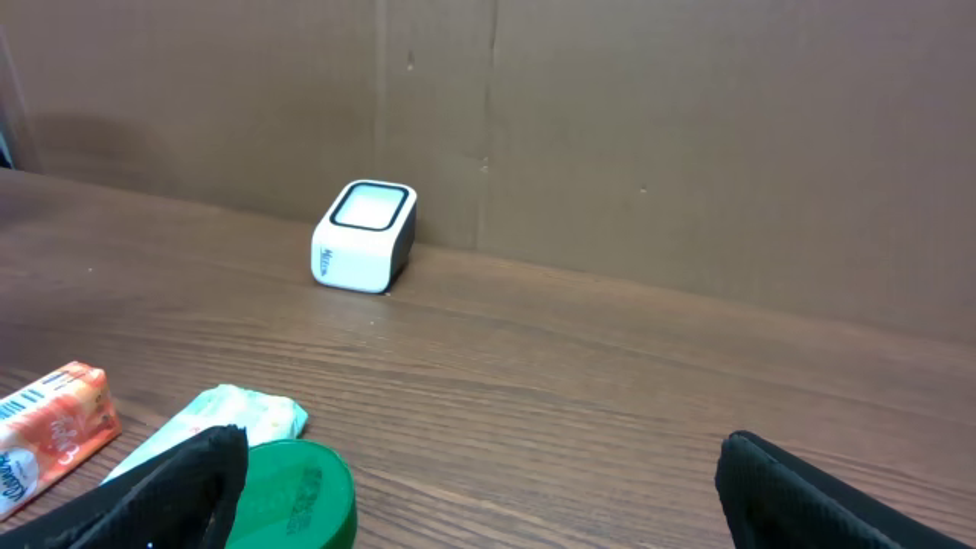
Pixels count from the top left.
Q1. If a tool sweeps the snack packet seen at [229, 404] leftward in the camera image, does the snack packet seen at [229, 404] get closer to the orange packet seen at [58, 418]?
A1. Yes

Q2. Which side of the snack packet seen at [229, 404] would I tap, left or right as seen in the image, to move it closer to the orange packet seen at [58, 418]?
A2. Right

